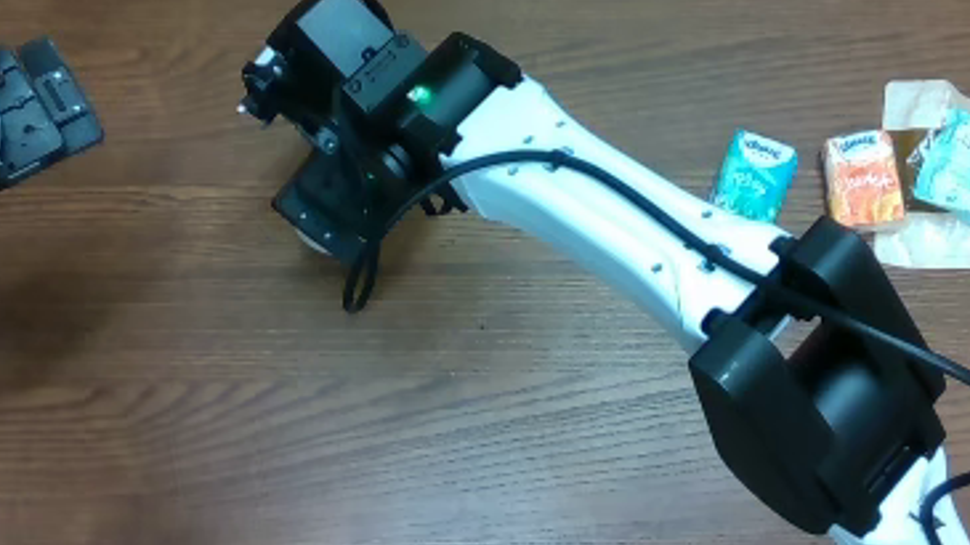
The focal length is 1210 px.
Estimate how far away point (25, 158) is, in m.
0.658
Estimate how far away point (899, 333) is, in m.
0.525
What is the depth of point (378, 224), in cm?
78.9
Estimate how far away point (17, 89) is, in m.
0.659
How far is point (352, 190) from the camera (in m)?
0.786
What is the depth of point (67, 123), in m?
0.684
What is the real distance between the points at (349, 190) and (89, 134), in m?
0.169
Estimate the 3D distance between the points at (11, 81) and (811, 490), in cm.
46.4
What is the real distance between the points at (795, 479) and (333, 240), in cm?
38.4
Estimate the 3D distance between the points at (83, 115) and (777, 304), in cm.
40.2
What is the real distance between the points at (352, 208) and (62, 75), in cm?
19.5
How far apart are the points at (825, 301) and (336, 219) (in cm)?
35.6
